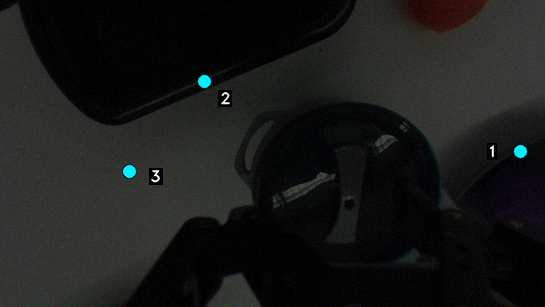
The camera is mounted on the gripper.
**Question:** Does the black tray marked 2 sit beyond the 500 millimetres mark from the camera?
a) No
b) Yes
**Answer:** a

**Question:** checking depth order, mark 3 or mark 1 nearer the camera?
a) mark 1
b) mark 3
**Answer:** a

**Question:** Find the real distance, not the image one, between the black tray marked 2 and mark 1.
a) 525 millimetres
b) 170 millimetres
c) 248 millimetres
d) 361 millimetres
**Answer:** c

